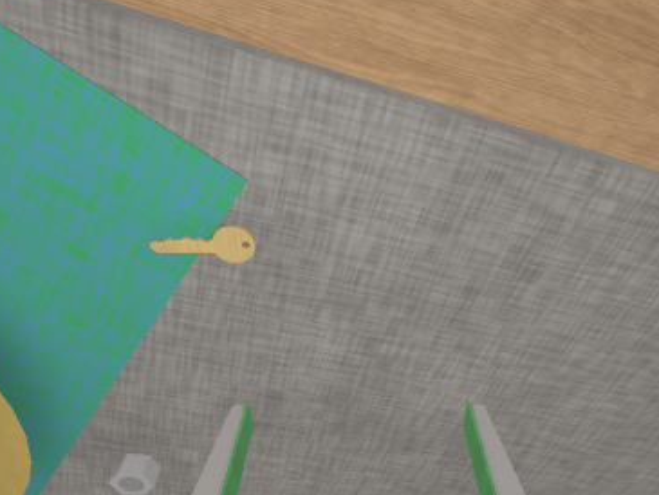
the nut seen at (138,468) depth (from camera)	30 cm
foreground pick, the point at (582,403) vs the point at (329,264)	The point at (329,264)
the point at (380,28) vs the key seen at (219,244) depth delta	68 cm
